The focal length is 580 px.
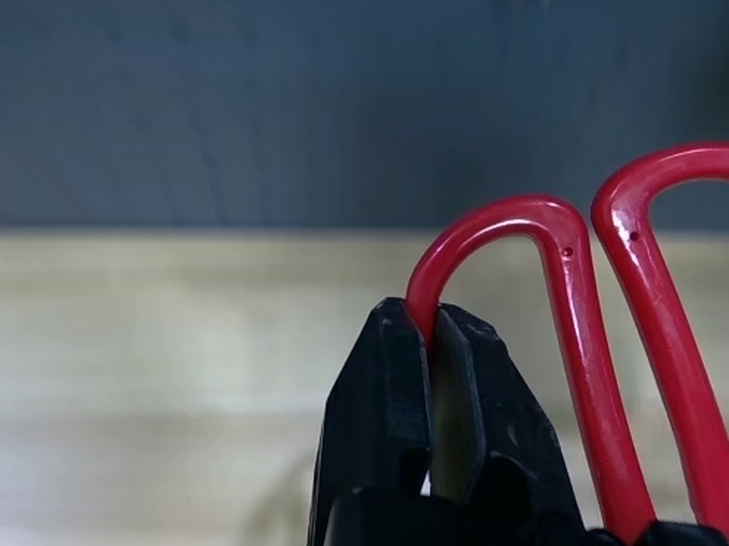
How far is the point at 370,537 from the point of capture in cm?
5.9

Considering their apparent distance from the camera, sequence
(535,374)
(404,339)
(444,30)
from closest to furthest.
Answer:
(404,339) → (444,30) → (535,374)

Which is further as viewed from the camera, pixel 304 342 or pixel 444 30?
pixel 304 342

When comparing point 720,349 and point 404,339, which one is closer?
point 404,339

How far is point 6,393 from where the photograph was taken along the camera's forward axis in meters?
0.31

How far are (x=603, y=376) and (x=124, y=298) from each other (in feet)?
0.95

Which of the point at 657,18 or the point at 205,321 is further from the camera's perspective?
the point at 205,321

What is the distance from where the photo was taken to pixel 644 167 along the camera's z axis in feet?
0.35

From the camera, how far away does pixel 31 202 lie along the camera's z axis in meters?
0.26

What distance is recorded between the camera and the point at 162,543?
0.877 feet

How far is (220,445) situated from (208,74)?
17.7 centimetres

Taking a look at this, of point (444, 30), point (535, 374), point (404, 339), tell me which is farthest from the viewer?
point (535, 374)

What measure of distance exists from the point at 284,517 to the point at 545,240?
216 millimetres

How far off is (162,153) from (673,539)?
23.0 cm

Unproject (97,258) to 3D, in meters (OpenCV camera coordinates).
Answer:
(-0.155, -0.008, 0.343)

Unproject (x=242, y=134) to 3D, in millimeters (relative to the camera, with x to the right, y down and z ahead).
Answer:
(-50, -56, 240)

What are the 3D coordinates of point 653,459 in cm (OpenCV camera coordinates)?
(14.4, 9.4, 28.5)

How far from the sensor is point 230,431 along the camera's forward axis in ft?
0.97

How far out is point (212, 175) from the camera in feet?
0.85

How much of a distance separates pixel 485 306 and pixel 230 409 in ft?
0.49

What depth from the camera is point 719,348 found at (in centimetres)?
31.4

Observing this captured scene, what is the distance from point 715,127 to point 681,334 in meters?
0.21

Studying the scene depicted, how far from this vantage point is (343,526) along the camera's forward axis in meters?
0.06
